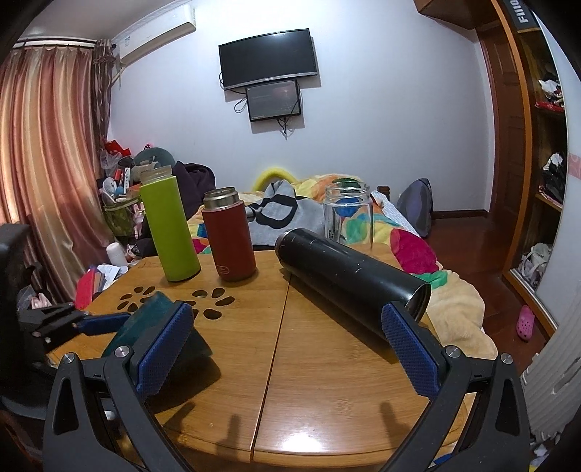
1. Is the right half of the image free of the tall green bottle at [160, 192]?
yes
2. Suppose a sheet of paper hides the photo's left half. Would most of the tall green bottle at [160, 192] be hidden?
yes
